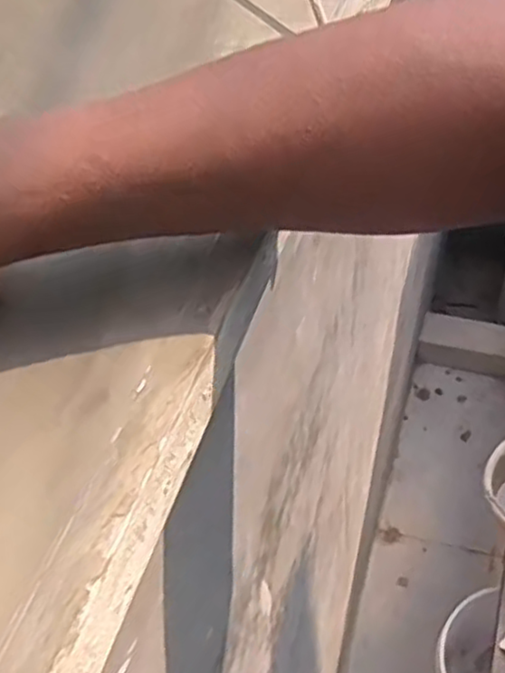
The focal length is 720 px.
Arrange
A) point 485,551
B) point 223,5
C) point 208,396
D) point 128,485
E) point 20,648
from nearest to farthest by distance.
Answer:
point 20,648 < point 128,485 < point 208,396 < point 223,5 < point 485,551

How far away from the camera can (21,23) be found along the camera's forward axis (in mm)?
412

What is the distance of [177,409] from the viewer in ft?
0.814

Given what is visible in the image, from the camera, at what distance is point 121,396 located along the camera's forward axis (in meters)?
0.252

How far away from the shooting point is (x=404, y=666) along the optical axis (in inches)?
60.26

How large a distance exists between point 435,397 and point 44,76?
5.621ft

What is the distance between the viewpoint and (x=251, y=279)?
0.306 metres

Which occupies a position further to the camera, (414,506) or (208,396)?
(414,506)

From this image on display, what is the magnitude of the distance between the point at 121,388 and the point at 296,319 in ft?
0.745

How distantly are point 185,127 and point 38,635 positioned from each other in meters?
0.154

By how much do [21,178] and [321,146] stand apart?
9.1cm

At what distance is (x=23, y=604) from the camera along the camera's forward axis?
20.9 centimetres

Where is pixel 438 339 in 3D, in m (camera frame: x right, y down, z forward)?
(0.528, 0.012, 1.980)

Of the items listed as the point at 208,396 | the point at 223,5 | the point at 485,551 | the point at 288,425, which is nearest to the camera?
the point at 208,396

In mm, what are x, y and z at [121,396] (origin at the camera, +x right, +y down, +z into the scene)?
(-43, 21, 252)

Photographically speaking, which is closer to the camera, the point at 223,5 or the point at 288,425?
the point at 223,5

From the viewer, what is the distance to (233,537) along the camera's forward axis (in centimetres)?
43.2

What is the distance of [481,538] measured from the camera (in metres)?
1.718

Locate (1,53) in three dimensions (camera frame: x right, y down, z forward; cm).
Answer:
(-12.4, -14.2, 39.5)

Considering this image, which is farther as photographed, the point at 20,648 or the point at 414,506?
the point at 414,506

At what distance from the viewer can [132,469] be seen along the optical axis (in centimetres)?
23.2

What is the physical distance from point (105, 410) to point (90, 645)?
0.245 feet

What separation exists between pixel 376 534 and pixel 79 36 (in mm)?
1545
